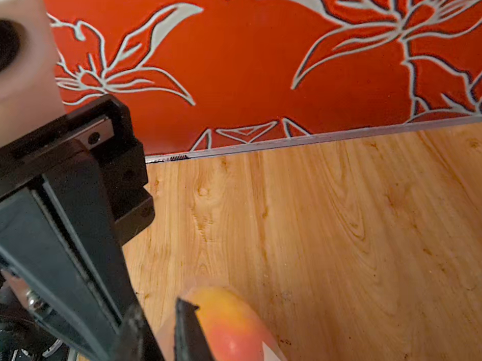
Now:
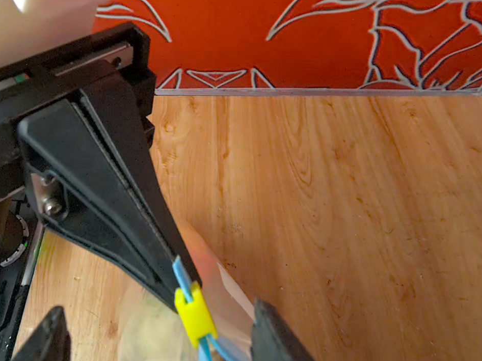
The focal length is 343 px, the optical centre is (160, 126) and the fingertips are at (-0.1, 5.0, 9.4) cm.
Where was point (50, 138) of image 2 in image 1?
[5, 232]
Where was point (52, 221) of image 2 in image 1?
[38, 316]
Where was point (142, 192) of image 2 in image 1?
[106, 283]
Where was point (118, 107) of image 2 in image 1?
[81, 189]
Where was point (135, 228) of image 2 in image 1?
[95, 329]
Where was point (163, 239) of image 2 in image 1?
[138, 338]
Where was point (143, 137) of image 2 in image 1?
[121, 216]
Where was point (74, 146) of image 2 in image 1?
[29, 239]
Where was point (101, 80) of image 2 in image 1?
[65, 162]
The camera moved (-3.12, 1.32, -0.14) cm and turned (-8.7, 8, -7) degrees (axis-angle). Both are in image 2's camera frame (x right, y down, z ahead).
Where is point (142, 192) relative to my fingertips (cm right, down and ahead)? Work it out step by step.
Match in image 1: (106, 283)
Lens distortion: small
With the camera's turn undone = (106, 283) rotated by (8.7, -8, 7) degrees = (44, 218)
Disparity in x = 44 - 142 = -98 px
Pixels from centre = 44 - 160 = -116 px
Depth = (focal length * move right - pixels from centre * move ahead) / disparity = (343 * (-3.12) - (-116) * (-0.14)) / (-98) = (-1070.16 - 16.24) / (-98) = -1086.4 / (-98) = 11.1 cm
Right of the camera = (x - centre x) * depth / focal length = (142 - 160) * 11.1 / 343 = -0.6 cm
Down from the camera = (y - centre y) * depth / focal length = (192 - 126) * 11.1 / 343 = 2.1 cm
Offset = (right, down, depth) - fingertips = (-0.6, 2.1, 11.1) - (-0.1, 5.0, 9.4) = (-0.5, -2.9, 1.7) cm
Between the fingers? no
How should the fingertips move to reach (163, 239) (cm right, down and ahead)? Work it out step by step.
Match in image 1: (138, 338)
Lens distortion: small
With the camera's turn undone = (138, 338) rotated by (8.7, -8, 7) degrees = (71, 269)
Disparity in x = 71 - 163 = -92 px
Pixels from centre = 71 - 160 = -89 px
Depth = (focal length * move right - pixels from centre * move ahead) / disparity = (343 * (-3.12) - (-89) * (-0.14)) / (-92) = (-1070.16 - 12.46) / (-92) = -1082.62 / (-92) = 11.8 cm
Right of the camera ≈ 0.1 cm
Down from the camera ≈ 3.6 cm
Offset = (right, down, depth) - fingertips = (0.1, 3.6, 11.8) - (-0.1, 5.0, 9.4) = (0.2, -1.4, 2.4) cm
Between the fingers? no
